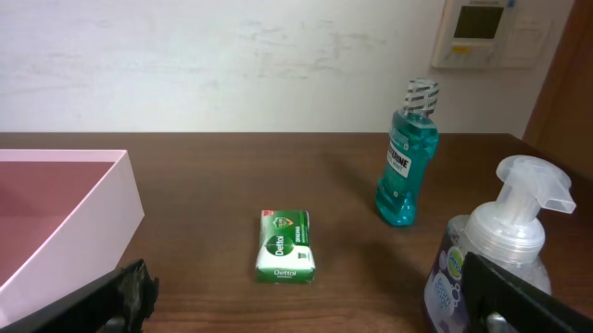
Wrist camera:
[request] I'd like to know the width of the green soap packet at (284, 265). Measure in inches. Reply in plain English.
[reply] Probably around 2.0 in.
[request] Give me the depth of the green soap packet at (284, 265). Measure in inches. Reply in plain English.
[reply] Looks like 11.2 in.
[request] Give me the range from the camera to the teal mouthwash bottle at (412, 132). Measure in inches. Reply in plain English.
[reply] Roughly 13.0 in.
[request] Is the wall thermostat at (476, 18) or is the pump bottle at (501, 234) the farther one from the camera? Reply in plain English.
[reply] I'd go with the wall thermostat.
